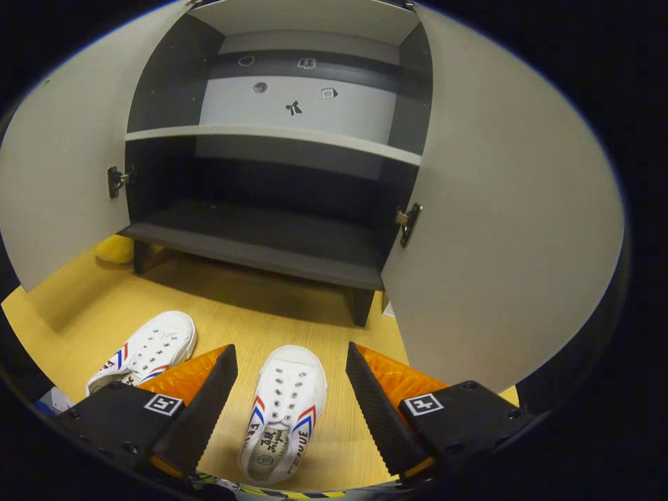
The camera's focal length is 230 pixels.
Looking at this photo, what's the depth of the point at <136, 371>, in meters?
0.138 m

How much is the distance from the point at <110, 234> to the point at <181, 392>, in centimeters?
35.9 cm

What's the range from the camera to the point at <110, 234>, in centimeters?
22.6 cm

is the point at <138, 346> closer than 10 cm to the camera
no

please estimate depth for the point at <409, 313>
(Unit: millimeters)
214 mm

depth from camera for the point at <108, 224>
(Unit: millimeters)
217 mm

